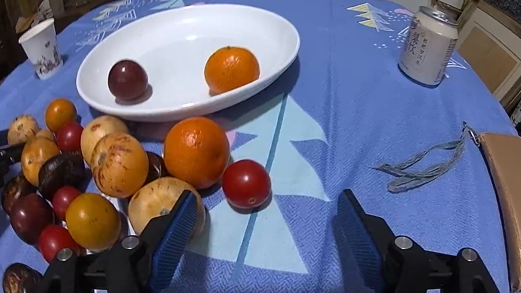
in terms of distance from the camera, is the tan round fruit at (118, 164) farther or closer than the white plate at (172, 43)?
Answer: closer
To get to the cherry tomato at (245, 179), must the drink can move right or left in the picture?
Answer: left
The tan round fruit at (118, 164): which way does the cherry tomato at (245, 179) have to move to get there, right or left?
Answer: left
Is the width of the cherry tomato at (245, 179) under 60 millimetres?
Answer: Yep.
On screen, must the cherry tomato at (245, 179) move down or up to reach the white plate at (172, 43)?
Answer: up
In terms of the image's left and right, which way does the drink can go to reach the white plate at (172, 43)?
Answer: left
